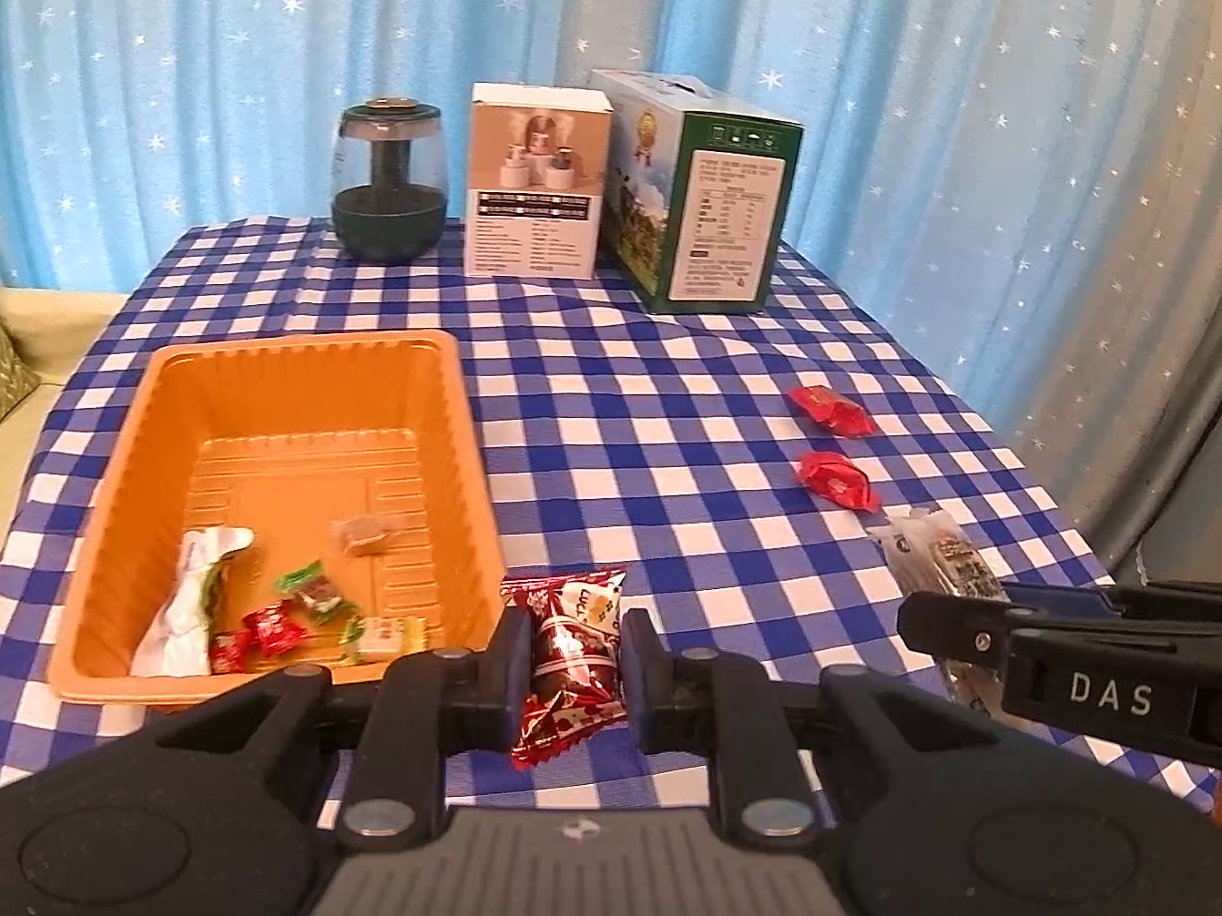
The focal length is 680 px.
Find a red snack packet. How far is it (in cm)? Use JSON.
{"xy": [832, 475], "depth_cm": 46.3}
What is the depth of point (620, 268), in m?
0.709
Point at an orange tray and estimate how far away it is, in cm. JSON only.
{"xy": [280, 438], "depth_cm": 44.7}
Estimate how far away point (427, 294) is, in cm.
63.3
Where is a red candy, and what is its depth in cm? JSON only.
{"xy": [575, 697], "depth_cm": 13.4}
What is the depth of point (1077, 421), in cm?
109.5
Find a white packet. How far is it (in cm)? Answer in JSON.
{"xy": [175, 644], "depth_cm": 28.0}
